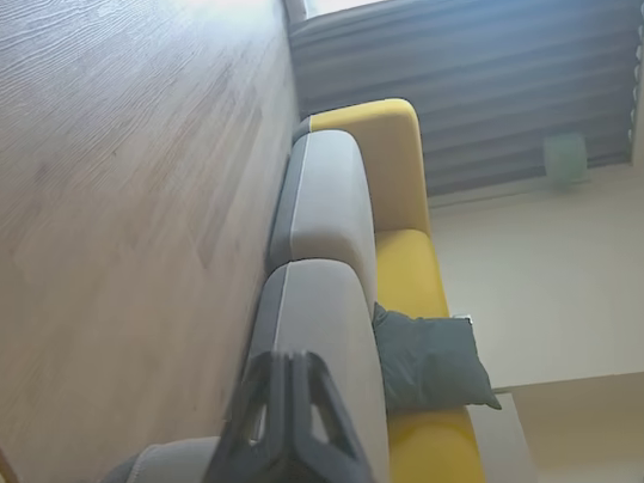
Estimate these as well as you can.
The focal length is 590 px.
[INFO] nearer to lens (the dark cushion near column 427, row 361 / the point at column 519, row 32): The dark cushion near column 427, row 361.
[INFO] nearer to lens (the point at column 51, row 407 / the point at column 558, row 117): The point at column 51, row 407.
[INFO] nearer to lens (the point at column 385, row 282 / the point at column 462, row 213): The point at column 385, row 282.
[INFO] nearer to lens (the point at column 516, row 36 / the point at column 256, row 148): The point at column 256, row 148.
